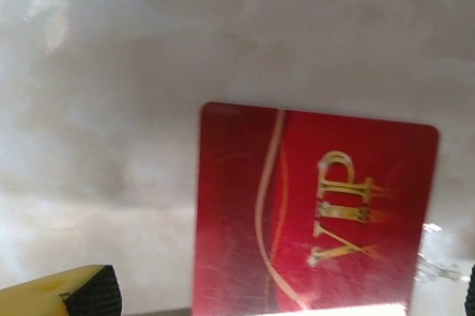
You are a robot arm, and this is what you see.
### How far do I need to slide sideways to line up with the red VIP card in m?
0.005 m to the right to line up with the red VIP card.

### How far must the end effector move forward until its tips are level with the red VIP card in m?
0.015 m in the pointing direction.

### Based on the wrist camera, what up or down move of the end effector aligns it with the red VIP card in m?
Move 0.007 m up.

